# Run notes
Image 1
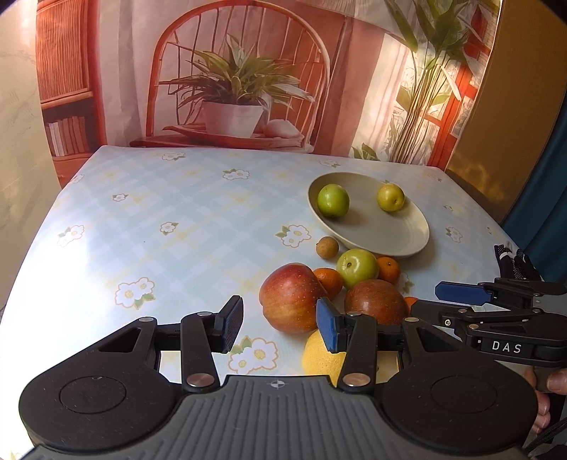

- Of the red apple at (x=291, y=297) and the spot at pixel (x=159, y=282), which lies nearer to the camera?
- The red apple at (x=291, y=297).
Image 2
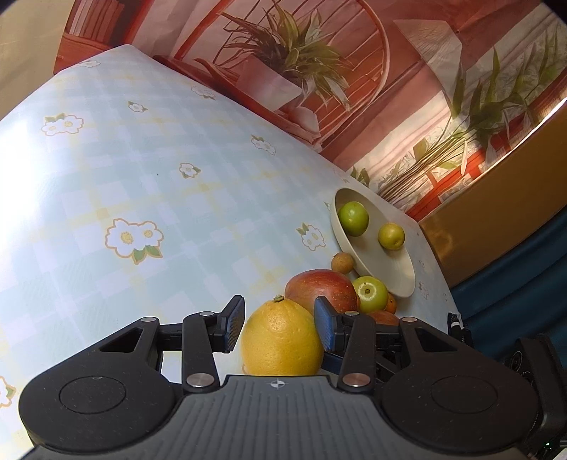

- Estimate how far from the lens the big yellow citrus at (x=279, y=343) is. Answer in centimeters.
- 13.6 centimeters.
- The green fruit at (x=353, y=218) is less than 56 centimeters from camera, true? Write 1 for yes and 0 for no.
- 1
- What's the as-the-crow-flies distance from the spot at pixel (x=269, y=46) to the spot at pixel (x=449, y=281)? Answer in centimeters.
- 102.2 centimeters.
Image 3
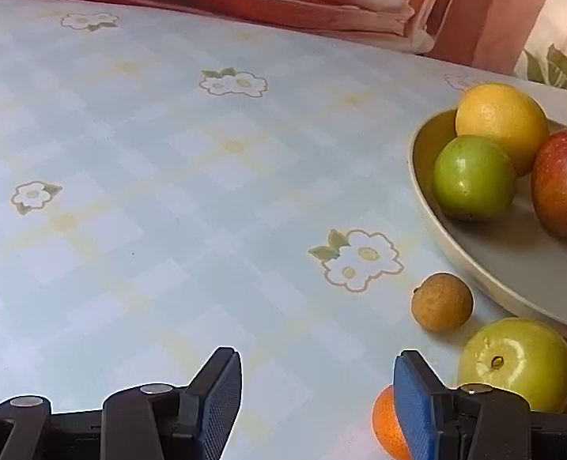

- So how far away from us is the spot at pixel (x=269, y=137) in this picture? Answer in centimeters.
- 34.8 centimeters.
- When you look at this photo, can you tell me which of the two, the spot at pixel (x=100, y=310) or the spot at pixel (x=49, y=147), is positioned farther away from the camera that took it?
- The spot at pixel (x=49, y=147).
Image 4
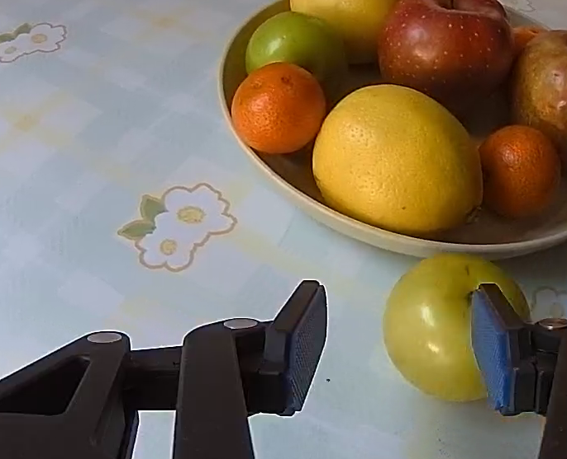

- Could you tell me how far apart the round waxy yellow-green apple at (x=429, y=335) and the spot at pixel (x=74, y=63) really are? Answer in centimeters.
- 23.9 centimeters.
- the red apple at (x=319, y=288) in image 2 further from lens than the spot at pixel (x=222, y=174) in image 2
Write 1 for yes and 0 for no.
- 0
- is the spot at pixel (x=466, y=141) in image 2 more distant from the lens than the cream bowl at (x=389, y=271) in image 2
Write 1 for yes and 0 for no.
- 1
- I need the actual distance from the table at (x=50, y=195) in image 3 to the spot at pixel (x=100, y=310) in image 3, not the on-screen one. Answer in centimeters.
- 7.7 centimeters.
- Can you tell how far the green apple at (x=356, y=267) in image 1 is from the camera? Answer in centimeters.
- 27.4 centimeters.
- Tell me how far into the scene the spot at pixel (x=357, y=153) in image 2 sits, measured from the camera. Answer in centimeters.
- 67.0 centimeters.
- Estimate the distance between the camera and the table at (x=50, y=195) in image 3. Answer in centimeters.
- 27.9 centimeters.
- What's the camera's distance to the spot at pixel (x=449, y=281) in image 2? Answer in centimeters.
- 90.4 centimeters.
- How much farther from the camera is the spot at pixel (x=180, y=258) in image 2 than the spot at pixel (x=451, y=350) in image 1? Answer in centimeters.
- 12.7 centimeters.
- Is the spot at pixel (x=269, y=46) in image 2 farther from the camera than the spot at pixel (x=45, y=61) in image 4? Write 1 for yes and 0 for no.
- 1
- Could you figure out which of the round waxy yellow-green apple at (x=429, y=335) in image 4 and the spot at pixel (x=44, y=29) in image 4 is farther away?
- The spot at pixel (x=44, y=29) in image 4.
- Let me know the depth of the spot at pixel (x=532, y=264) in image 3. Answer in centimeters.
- 29.9 centimeters.
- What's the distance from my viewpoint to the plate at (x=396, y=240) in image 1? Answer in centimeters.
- 36.8 centimeters.
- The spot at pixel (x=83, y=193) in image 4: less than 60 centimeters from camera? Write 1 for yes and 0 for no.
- 1
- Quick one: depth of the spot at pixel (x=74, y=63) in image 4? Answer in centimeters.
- 30.8 centimeters.
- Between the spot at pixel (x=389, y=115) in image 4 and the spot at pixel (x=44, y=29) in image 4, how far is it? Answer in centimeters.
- 22.8 centimeters.
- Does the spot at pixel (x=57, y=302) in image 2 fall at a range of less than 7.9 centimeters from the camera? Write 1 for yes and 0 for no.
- 0
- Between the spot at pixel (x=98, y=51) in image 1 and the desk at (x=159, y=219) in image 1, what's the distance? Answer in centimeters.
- 44.9 centimeters.
